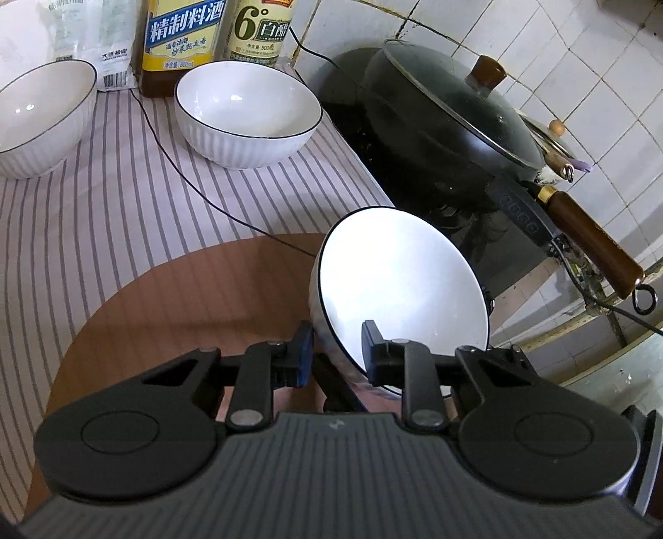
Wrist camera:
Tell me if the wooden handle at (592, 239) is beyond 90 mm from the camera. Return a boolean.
True
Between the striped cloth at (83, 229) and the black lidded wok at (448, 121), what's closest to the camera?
The striped cloth.
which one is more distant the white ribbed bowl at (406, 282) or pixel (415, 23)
Pixel (415, 23).
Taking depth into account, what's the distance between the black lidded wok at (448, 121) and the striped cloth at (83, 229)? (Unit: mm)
About 313 mm.
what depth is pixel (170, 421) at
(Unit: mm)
About 54 mm.
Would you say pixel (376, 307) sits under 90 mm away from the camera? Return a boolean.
False
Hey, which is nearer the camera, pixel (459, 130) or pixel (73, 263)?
Pixel (73, 263).
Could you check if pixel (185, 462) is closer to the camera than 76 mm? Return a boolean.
True
